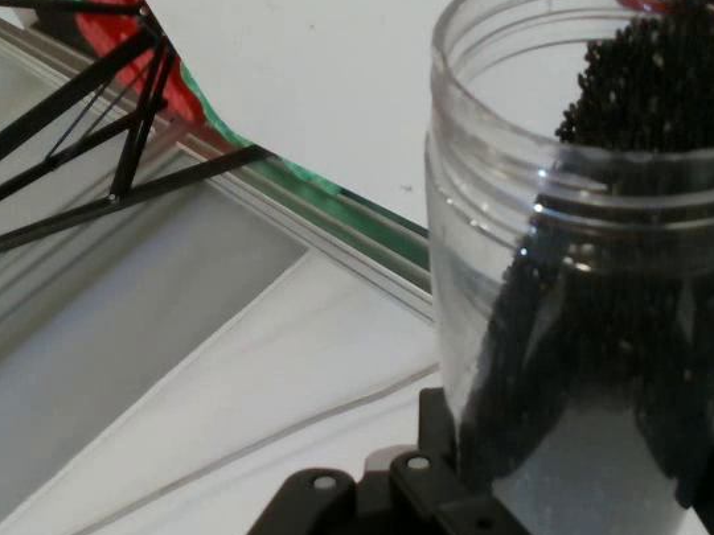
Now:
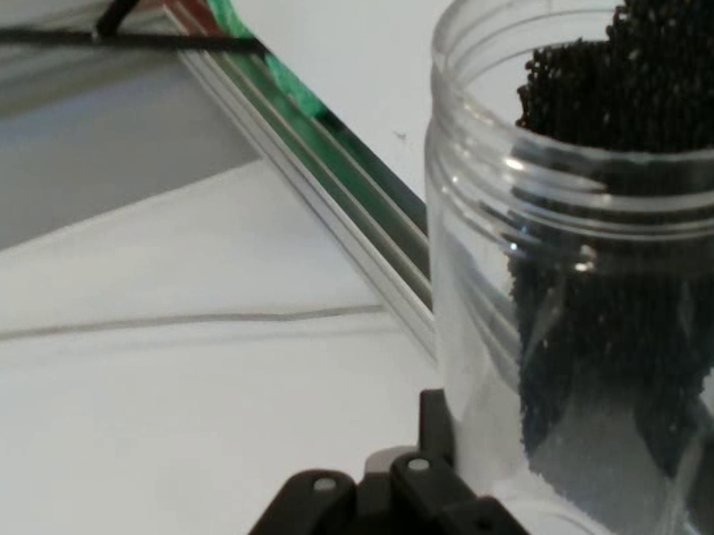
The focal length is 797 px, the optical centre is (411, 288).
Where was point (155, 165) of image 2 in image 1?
[217, 293]
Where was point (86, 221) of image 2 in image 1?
[172, 368]
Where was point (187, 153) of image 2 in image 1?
[241, 271]
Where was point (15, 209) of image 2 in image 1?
[108, 380]
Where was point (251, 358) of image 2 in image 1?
[359, 447]
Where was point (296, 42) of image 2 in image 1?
[288, 137]
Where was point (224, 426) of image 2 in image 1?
hidden
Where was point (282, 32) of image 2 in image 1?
[273, 132]
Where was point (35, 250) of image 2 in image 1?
[136, 412]
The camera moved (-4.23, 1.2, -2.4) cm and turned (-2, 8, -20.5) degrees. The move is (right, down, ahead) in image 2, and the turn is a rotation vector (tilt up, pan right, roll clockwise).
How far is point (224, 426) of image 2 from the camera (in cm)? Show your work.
Match in image 1: hidden, so can't triangulate
Estimated depth ≈ 69.8 cm
